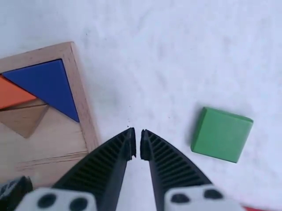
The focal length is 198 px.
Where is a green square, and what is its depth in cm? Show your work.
Location: (222, 134)
Edges: (215, 157), (227, 112)
Span in pixels = √((227 - 215)² + (157 - 112)²) = 47 px
Actual span ≈ 3.6 cm
Distance from the camera = focal length · actual span / span in pixels = 198 · 3.6 / 47 = 15.2 cm
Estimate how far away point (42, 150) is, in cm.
16.6
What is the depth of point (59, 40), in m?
0.14
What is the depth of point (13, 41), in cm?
14.7
